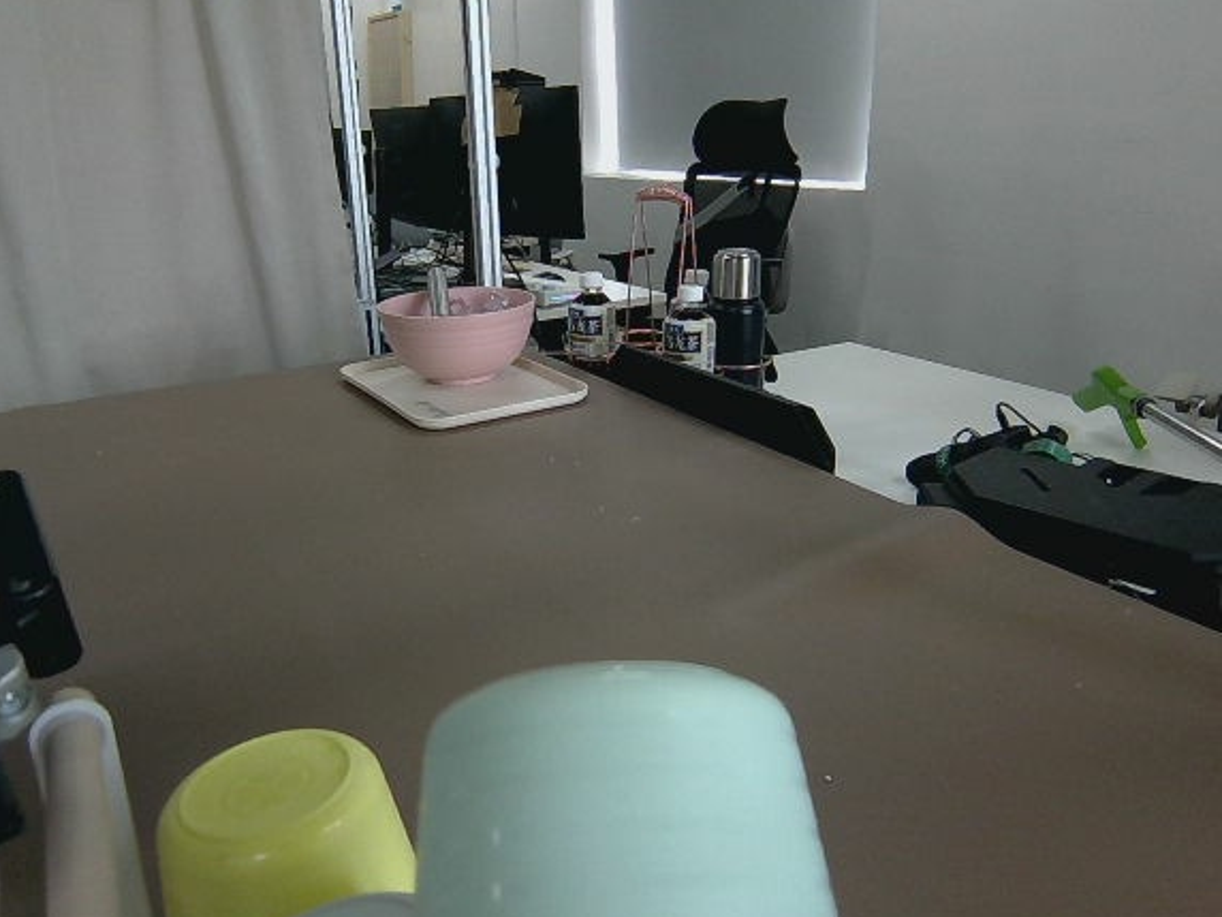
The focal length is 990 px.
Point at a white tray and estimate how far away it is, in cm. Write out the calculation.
Location: (526, 385)
Endpoints: (366, 391), (586, 395)
Apparent size = √((586 - 366)² + (395 - 391)²) = 220 px
True size ≈ 26.6 cm
Distance from the camera = focal length · true size / apparent size = 990 · 26.6 / 220 = 119.7 cm
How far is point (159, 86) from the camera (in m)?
1.74
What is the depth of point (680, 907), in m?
0.12
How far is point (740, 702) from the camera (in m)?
0.14
